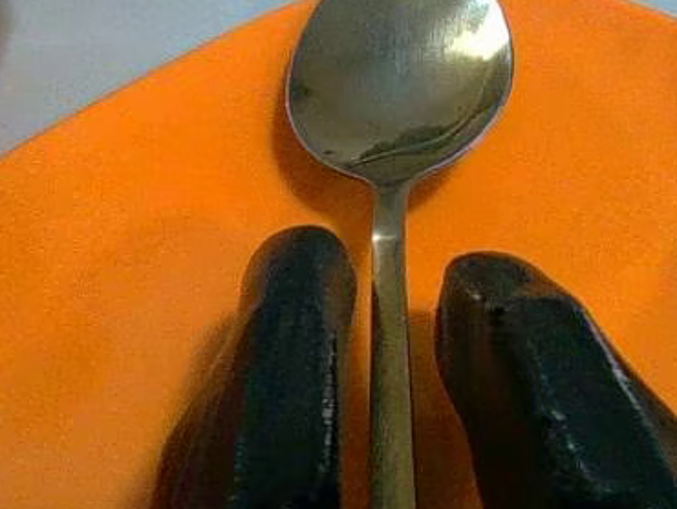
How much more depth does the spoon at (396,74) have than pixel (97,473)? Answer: 27 mm
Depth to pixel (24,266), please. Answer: 126 mm
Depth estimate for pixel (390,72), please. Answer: 134 mm
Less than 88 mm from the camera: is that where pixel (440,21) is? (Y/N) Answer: N
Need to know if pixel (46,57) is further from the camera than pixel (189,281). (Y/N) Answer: Y
